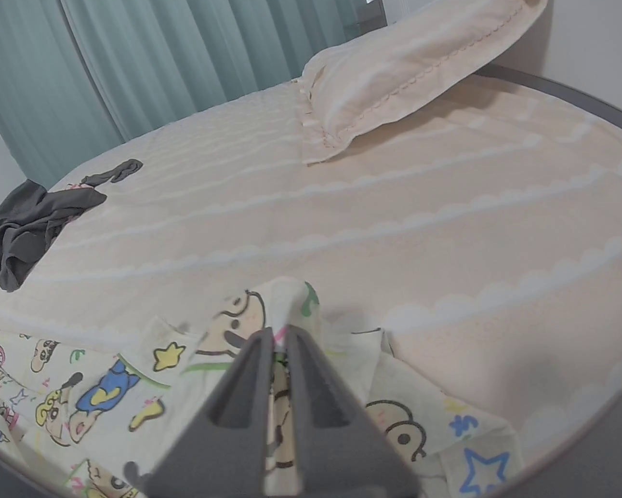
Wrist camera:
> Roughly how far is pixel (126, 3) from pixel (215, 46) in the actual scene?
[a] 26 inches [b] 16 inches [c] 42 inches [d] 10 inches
a
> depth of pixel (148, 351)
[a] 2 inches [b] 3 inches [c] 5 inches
c
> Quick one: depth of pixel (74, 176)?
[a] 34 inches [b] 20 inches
a
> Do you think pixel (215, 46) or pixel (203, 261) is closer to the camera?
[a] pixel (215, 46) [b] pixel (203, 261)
b
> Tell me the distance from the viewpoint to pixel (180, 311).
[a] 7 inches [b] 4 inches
a
